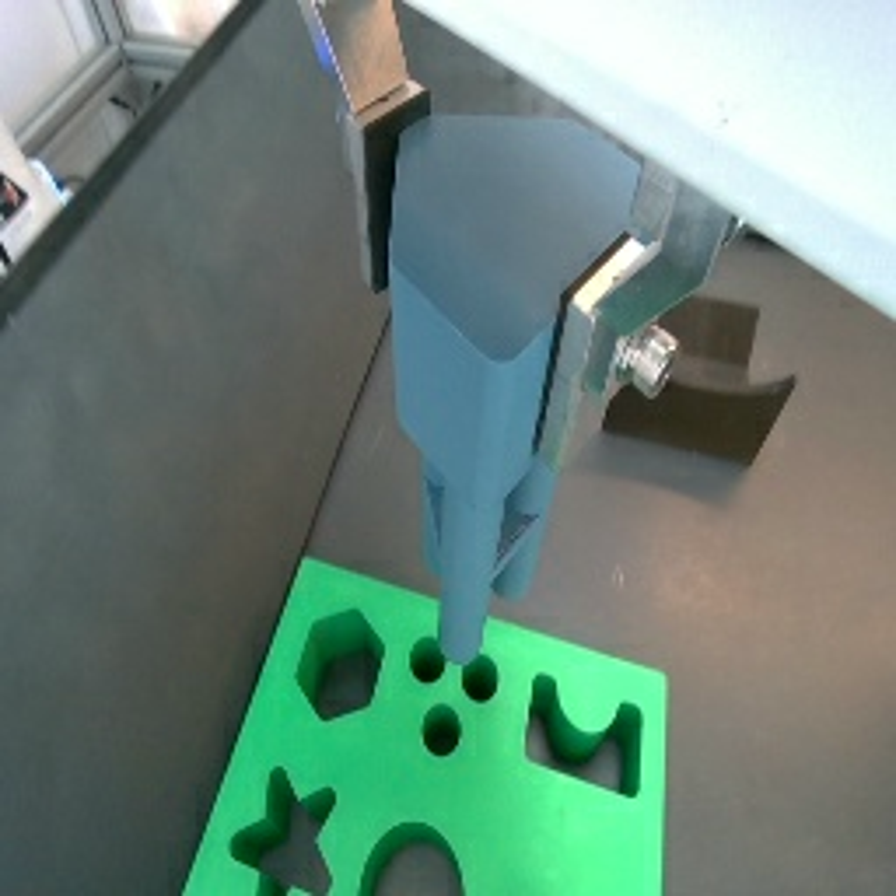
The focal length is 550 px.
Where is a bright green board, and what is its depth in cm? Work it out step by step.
Location: (425, 740)
Edge pixels: (243, 728), (663, 728)
Span in pixels = 663 − 243 = 420 px
Physical span ≈ 23.7 cm
Distance from the camera = focal length × physical span ÷ span in pixels = 550 × 23.7 ÷ 420 = 31.0 cm
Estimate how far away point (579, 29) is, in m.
0.079
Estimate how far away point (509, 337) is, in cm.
13.0
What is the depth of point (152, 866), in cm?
30.8
